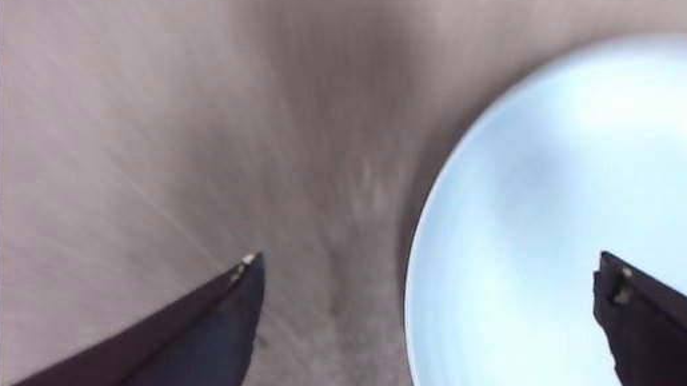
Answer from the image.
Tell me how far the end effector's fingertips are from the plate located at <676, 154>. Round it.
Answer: Looks like 17 cm.
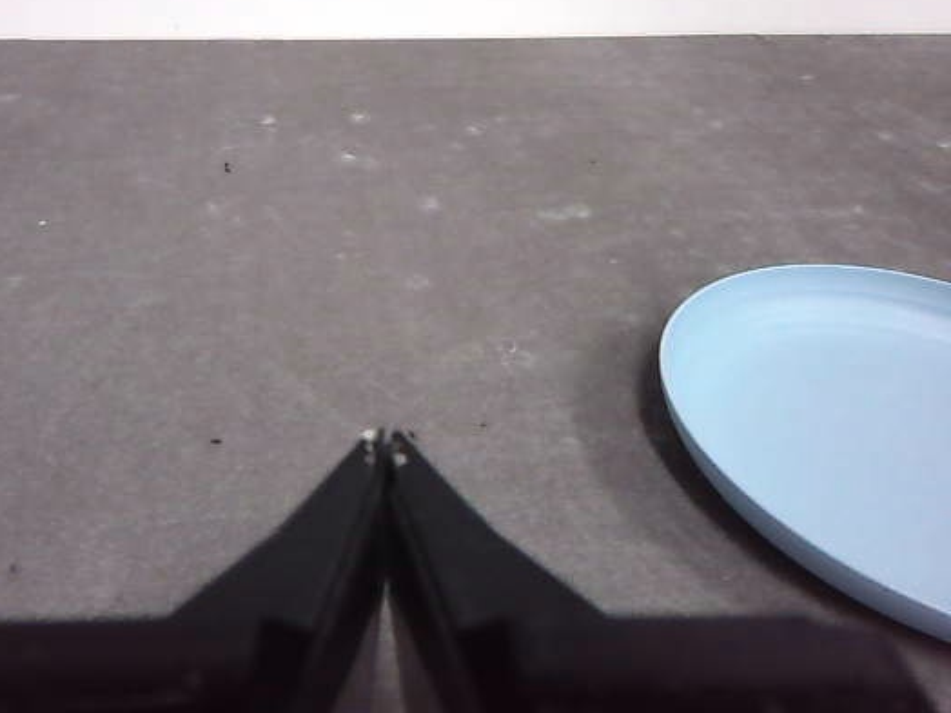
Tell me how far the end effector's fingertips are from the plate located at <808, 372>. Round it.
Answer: Looks like 27 cm.
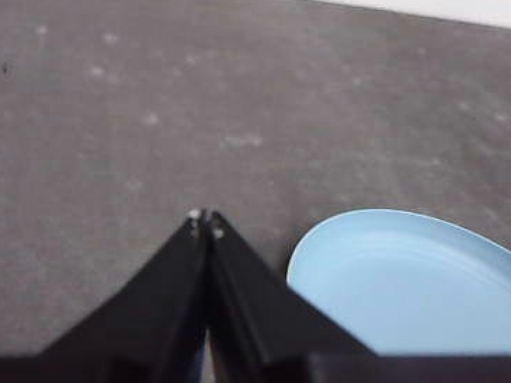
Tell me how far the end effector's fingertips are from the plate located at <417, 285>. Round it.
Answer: Looks like 31 cm.
